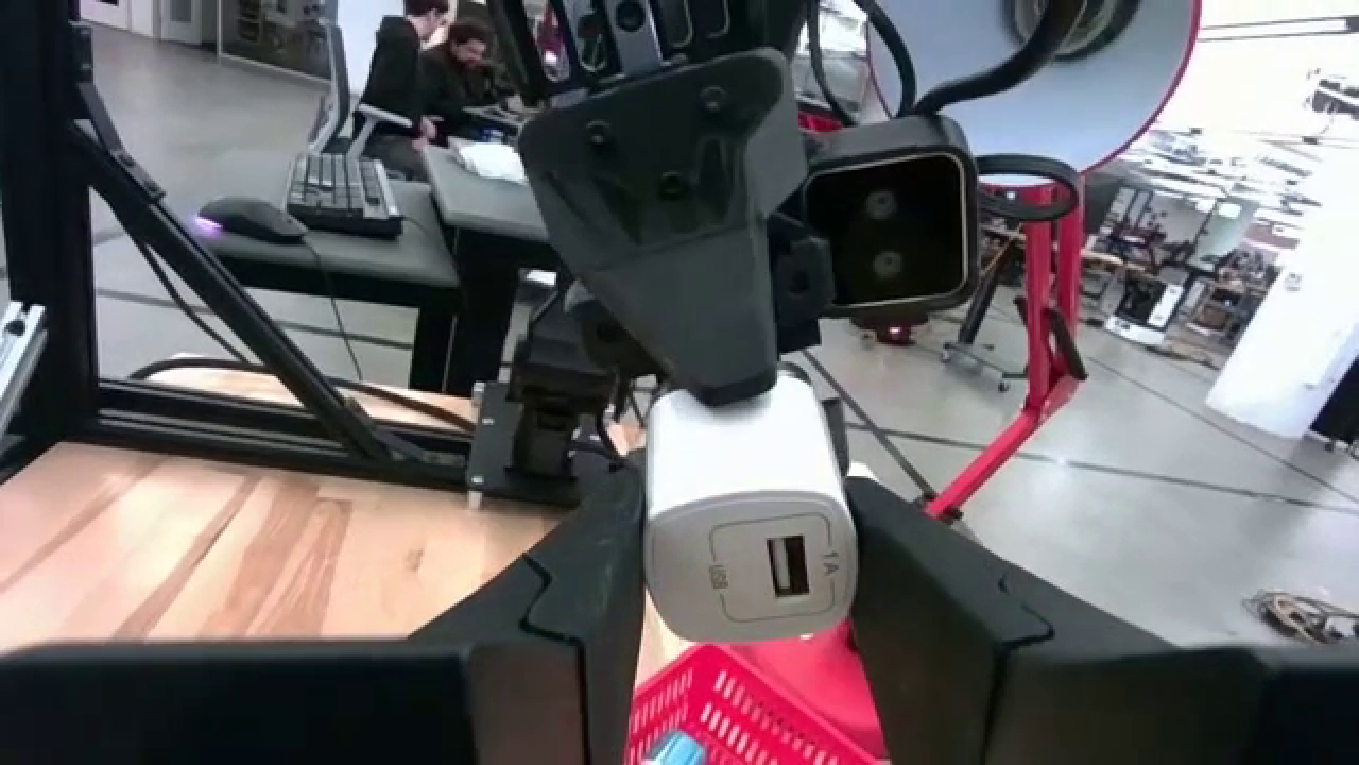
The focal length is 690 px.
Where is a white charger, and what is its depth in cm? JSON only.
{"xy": [752, 542], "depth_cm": 8.7}
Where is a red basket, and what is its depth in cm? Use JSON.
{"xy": [710, 700], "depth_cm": 42.3}
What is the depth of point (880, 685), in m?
0.087
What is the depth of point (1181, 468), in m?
4.114
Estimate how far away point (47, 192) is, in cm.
44.9
